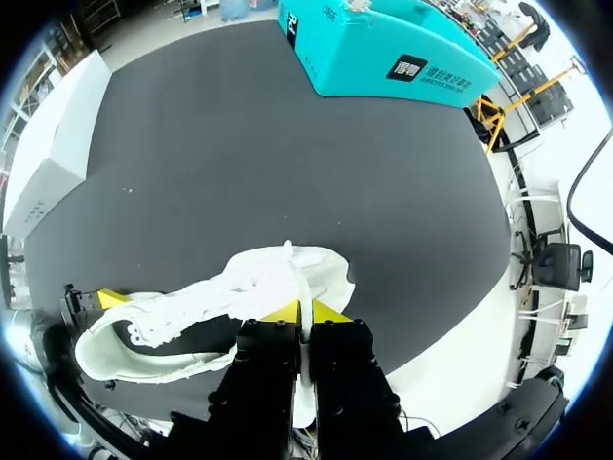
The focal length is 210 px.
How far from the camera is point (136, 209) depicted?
0.197 metres

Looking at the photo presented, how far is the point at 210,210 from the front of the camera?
0.707 ft

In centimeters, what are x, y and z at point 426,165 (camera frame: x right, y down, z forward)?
(18.9, -10.2, 27.5)

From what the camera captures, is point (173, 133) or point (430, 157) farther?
point (430, 157)

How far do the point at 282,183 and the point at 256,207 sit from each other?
40 mm

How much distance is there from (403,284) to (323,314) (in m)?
0.188

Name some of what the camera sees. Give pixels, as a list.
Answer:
- tongue [276,280]

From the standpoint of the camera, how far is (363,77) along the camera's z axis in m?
0.223

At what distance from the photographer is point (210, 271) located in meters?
0.207

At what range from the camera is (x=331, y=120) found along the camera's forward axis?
25.5 centimetres

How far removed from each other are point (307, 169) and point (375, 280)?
6.23 inches

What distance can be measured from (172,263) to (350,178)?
0.238m

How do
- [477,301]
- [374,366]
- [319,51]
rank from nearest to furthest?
[374,366]
[319,51]
[477,301]

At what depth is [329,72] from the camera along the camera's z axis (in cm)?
20.8

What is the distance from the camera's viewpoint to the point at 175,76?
0.734 ft

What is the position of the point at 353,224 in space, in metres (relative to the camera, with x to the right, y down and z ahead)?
(0.055, -0.006, 0.241)

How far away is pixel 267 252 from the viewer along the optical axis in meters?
0.210

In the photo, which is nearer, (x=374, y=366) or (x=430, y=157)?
(x=374, y=366)
